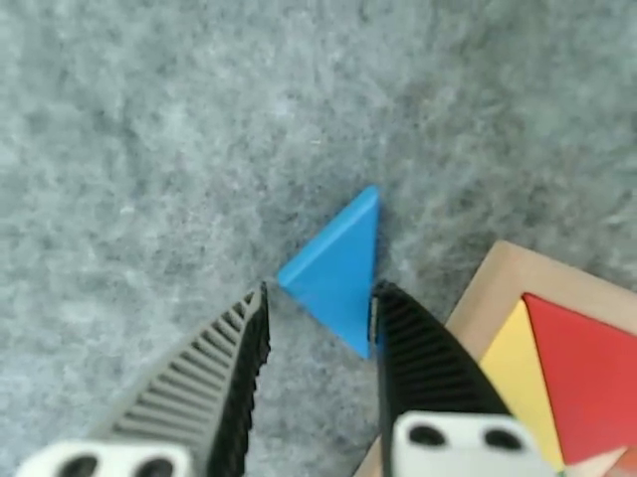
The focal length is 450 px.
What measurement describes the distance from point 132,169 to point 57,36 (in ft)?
0.107

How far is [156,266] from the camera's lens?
12.0cm

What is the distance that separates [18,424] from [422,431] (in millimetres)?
131

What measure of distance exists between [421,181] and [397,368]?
0.151 feet

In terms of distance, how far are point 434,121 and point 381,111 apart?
1.3 centimetres

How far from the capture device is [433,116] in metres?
0.106

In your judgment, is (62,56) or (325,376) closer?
(62,56)

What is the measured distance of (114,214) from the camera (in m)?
0.115

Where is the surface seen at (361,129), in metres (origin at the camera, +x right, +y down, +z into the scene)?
(0.011, -0.027, 0.107)

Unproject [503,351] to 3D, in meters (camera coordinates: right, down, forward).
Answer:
(0.051, 0.030, 0.123)

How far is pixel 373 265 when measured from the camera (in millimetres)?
117

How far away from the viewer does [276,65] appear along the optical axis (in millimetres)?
102

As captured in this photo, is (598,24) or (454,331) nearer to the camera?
(598,24)

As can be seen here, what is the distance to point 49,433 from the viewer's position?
0.463 ft

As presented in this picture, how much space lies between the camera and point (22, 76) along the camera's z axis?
0.339ft

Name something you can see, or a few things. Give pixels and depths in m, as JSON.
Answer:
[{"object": "blue triangle", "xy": [338, 266], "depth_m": 0.115}]

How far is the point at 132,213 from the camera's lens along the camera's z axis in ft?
0.377
